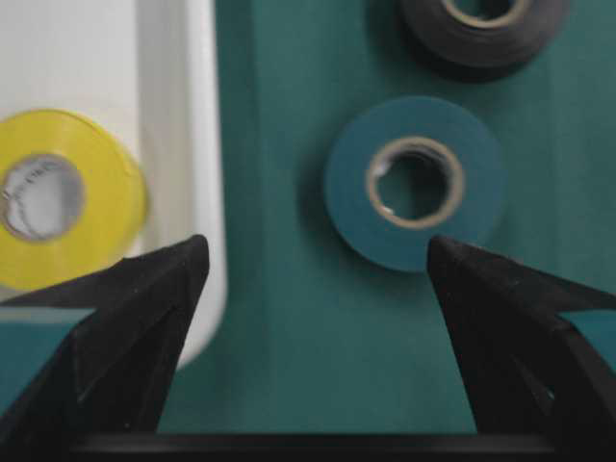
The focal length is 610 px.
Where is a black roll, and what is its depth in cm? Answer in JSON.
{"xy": [505, 40], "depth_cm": 24.7}
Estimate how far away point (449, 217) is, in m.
0.241
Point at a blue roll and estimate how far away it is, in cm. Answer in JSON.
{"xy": [433, 129], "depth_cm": 24.5}
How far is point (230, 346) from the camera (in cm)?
25.3
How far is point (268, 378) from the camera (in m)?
0.251
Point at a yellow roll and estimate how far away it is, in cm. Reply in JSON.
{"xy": [52, 148], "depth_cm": 24.8}
